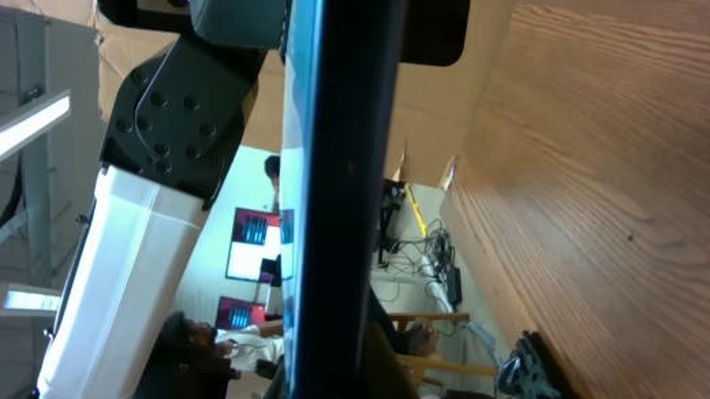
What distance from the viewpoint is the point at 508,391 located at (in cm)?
54.0

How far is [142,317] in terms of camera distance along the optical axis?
256 millimetres

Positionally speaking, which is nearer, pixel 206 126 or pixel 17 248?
pixel 206 126

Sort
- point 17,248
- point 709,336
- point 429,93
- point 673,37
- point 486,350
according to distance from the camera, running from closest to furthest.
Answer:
point 709,336, point 673,37, point 429,93, point 486,350, point 17,248

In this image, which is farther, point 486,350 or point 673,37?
point 486,350

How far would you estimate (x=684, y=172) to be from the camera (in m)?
0.389

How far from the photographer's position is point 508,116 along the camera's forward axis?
0.705m

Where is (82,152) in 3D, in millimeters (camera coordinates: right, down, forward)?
(-2209, -383, 3547)

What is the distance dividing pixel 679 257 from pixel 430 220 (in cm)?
244.2

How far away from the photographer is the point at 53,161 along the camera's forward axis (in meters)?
3.513

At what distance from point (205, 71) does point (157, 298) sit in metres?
0.135

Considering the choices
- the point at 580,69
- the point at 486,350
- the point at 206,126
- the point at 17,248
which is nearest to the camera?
the point at 206,126

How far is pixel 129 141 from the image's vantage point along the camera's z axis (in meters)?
0.205

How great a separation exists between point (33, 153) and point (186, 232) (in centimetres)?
374.7

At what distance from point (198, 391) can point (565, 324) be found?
39.7 centimetres

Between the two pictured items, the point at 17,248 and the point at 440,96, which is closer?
the point at 440,96

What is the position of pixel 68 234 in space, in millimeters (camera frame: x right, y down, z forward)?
(-2334, 282, 3597)

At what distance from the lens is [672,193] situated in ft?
1.304

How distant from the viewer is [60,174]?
3.533m

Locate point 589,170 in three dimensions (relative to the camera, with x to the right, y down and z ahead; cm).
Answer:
(27.1, -3.4, 50.8)

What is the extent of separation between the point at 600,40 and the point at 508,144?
0.208 m

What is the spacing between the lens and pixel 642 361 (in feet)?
1.320

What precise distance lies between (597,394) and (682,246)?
6.75 inches
